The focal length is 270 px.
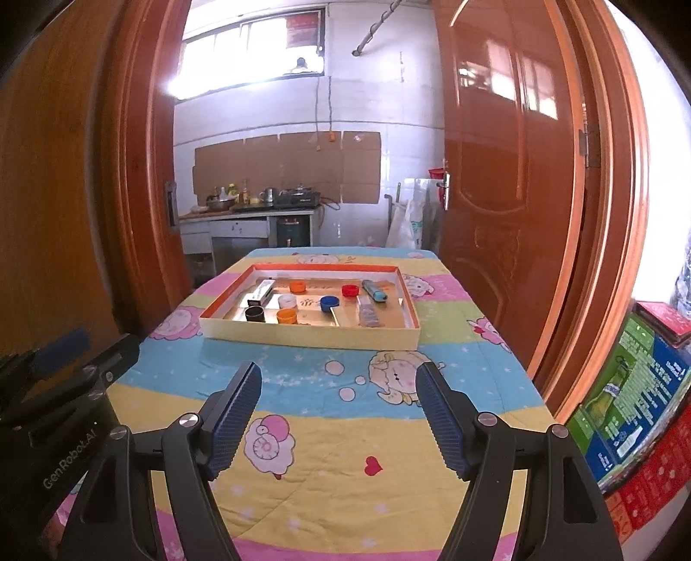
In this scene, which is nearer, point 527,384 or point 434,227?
point 527,384

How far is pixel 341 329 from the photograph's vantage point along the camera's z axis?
1.055ft

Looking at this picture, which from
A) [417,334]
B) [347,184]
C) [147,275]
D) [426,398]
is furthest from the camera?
[347,184]

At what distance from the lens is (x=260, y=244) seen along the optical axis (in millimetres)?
2057

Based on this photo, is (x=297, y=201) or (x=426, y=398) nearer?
(x=426, y=398)

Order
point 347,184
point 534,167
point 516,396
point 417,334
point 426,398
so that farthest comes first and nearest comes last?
point 347,184 > point 534,167 > point 417,334 > point 516,396 > point 426,398

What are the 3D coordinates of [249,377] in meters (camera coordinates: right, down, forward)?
(-0.036, 0.032, 0.097)

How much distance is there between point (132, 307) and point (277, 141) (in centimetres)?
221.4

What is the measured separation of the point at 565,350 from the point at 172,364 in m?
0.77

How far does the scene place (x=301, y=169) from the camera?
2160mm

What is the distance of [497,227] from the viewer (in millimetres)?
718

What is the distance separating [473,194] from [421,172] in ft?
4.86

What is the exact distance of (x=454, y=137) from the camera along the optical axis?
0.94 meters

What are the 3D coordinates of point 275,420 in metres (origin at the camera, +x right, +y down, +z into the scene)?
(-0.061, 0.117, 0.226)

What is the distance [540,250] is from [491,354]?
1.339 ft

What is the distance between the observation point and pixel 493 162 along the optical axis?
681 millimetres

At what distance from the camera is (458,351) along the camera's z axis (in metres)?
0.32

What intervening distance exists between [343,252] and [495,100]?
0.71 metres

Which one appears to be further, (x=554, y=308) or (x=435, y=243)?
(x=435, y=243)

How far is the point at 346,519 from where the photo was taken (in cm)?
13.9

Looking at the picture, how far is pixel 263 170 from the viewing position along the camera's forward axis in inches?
85.30

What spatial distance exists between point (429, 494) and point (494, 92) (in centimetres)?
99.2

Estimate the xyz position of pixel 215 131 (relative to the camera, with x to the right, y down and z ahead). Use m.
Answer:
(-1.203, -1.574, 1.997)
